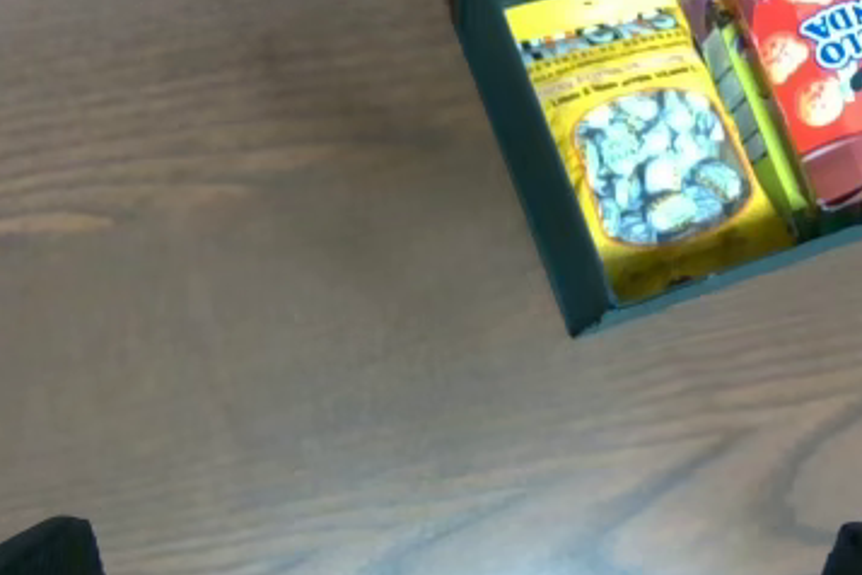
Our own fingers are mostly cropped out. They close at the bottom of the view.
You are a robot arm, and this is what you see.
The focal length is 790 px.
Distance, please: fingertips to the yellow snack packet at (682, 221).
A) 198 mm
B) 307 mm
B
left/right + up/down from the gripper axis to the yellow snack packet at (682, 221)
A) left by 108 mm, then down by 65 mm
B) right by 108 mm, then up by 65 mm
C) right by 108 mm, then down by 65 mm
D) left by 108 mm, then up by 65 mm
C
